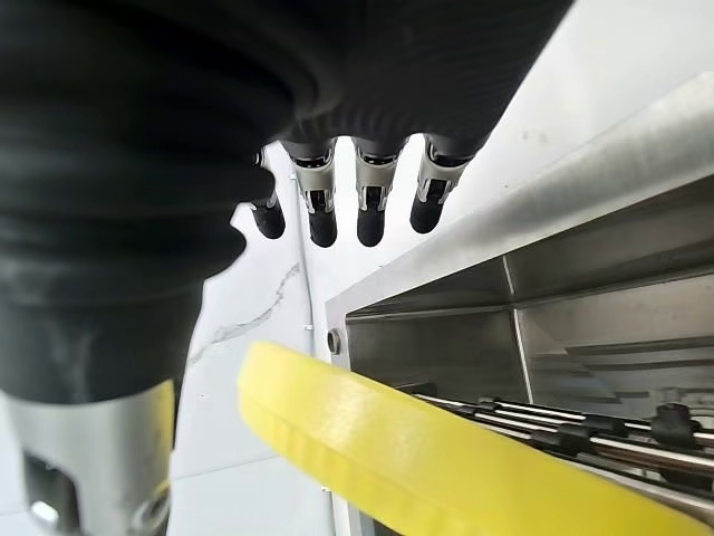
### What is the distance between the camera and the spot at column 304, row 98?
6.3 centimeters.

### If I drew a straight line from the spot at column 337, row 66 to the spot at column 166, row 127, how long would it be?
~3.2 centimeters

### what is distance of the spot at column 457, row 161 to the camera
Looks like 11.8 centimeters.

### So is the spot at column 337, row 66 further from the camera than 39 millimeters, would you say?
yep

